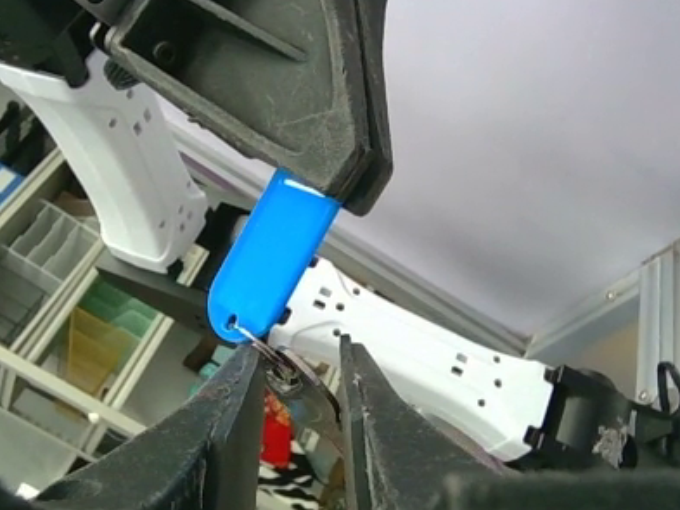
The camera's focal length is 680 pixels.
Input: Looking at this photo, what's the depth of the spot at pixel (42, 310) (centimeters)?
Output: Close to 213.2 centimeters.
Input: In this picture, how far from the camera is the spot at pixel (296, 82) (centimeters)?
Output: 15.5 centimeters.
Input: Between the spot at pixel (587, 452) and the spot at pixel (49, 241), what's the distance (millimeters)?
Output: Roughly 2213 millimeters in a straight line.
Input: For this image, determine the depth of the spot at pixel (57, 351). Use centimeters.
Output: 213.1 centimeters or so.
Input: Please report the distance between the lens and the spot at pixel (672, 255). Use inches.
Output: Around 27.7 inches.
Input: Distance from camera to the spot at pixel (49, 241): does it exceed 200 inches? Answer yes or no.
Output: no
